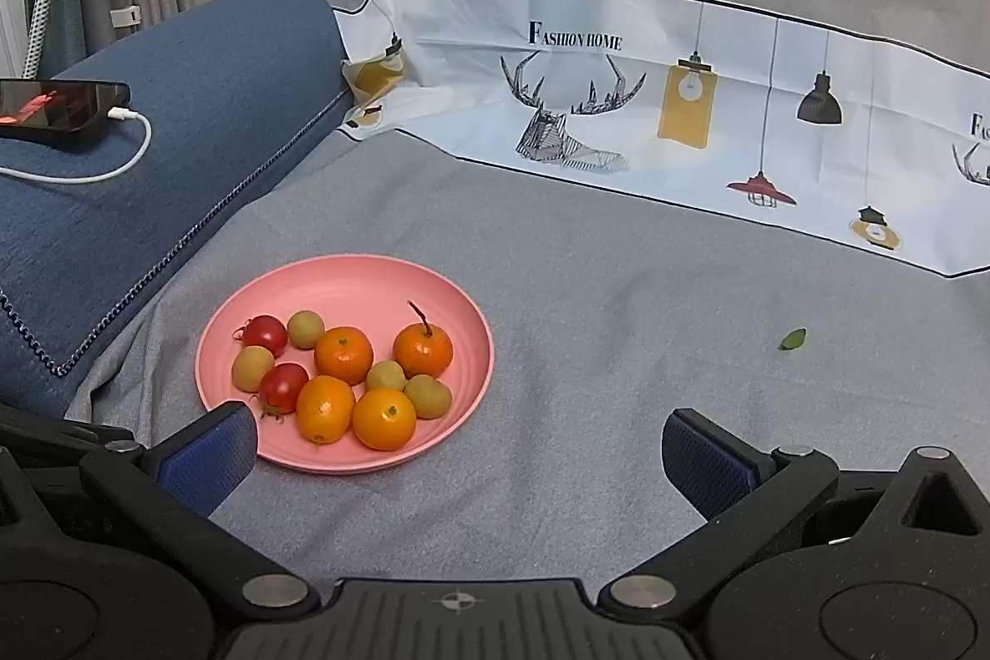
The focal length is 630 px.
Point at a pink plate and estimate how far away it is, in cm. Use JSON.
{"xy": [352, 289], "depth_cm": 47.2}
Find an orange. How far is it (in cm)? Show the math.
Position in the image: (384, 413)
Opposite edges: (352, 419), (415, 419)
Size in the image = 415 - 352 = 63 px
True size ≈ 3.7 cm
Depth = focal length * true size / size in the image = 630 * 3.7 / 63 = 37.0 cm
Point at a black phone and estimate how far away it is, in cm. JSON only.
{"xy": [50, 112], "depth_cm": 37.1}
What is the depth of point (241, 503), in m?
0.332
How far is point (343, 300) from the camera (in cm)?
46.4
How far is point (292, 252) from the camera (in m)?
0.510
